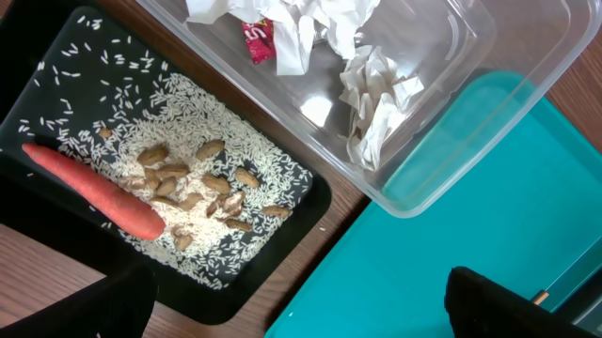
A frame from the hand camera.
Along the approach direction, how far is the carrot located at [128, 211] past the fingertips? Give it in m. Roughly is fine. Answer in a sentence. Depth-wise, along the approach, the carrot located at [128, 211] lies in front of the fingers by 0.15 m.
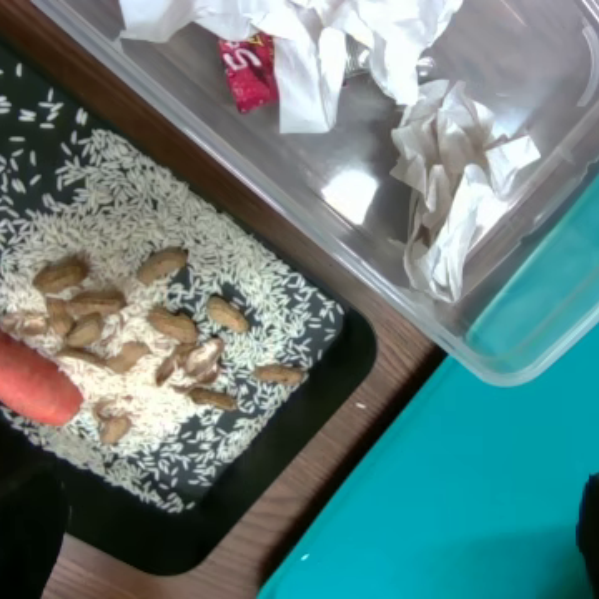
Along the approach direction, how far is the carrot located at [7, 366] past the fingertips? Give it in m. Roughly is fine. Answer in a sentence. Depth-wise, along the approach, the carrot located at [7, 366] lies in front of the fingers by 0.16 m.
